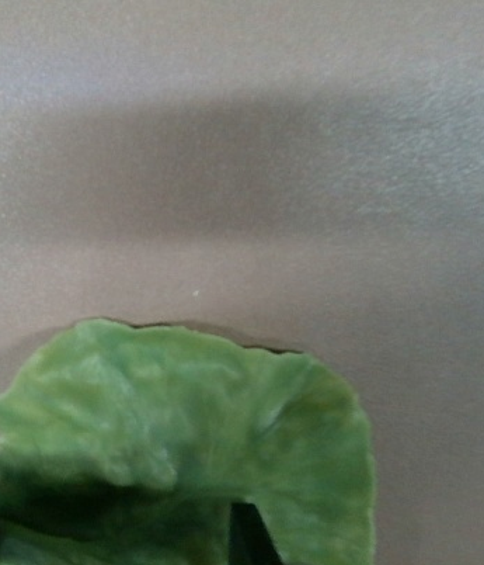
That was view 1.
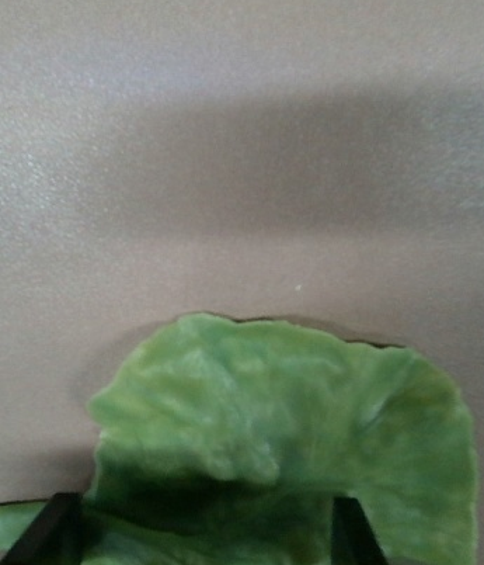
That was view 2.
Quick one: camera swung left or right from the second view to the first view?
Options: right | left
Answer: right
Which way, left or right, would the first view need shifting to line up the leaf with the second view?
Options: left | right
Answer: right
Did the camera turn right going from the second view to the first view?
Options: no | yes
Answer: yes
